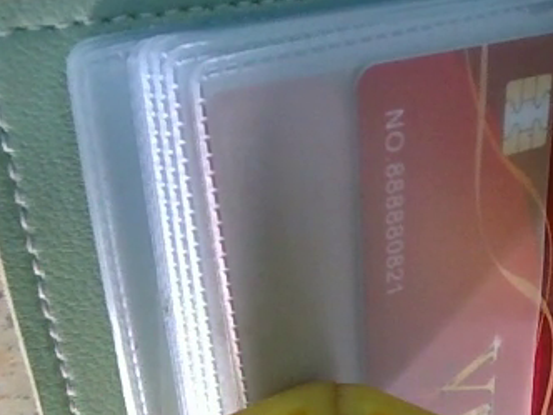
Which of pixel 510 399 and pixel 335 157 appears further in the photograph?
pixel 510 399

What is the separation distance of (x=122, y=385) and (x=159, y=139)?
34mm

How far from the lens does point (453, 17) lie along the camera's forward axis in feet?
0.262

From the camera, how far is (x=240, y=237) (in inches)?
3.07

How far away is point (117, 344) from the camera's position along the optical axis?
8.2 cm

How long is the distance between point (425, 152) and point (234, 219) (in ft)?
0.089

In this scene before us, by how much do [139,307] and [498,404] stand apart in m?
0.065

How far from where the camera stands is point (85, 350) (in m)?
0.081

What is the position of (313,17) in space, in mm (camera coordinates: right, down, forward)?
(4, -22, 75)

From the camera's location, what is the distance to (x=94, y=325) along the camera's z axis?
0.081 metres

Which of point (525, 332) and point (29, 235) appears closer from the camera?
point (29, 235)

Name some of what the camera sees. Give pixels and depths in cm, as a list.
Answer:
- card holder (10, 219): 7.2 cm

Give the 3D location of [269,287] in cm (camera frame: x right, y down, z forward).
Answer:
(-0.1, 1.0, 8.2)

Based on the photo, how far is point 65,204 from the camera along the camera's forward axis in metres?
0.074

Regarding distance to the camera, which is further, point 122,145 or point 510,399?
point 510,399

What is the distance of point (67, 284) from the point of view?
0.077 m

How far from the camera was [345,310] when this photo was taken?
0.088m
